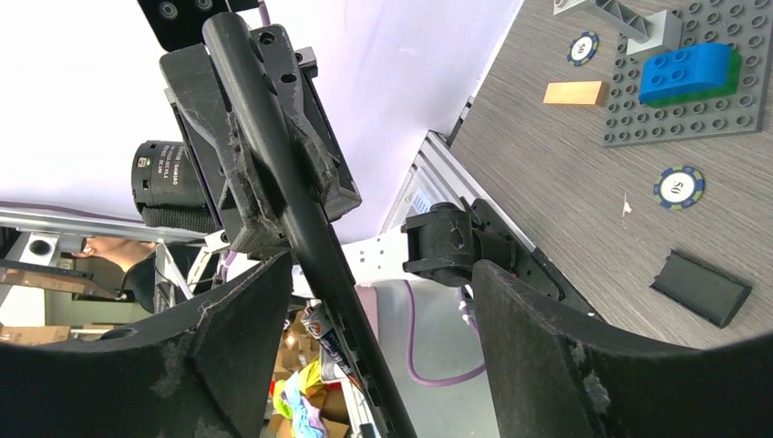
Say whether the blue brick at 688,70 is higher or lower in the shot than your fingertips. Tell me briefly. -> In the shot, the blue brick at 688,70 appears higher than the fingertips.
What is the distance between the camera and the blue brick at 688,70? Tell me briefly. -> About 31.4 centimeters.
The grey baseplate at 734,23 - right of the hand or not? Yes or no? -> Yes
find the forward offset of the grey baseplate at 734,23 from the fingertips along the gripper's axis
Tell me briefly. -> 25.0 centimeters from the fingertips.
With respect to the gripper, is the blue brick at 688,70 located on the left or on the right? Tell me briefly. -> Right, that's it.
